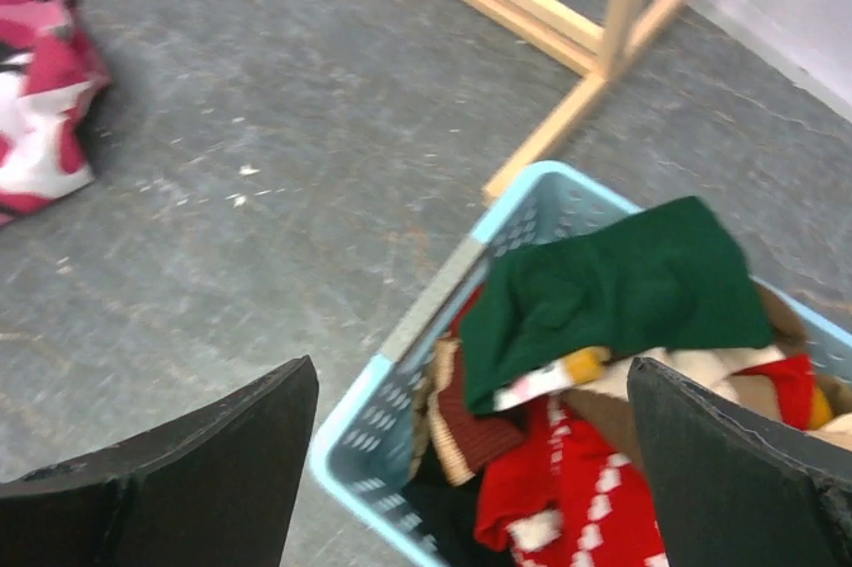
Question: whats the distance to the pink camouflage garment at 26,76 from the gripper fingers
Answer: My estimate: 40.7 cm.

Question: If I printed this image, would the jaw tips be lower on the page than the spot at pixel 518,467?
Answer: No.

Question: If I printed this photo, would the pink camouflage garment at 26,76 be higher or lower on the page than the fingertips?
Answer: The pink camouflage garment at 26,76 is higher in the photo.

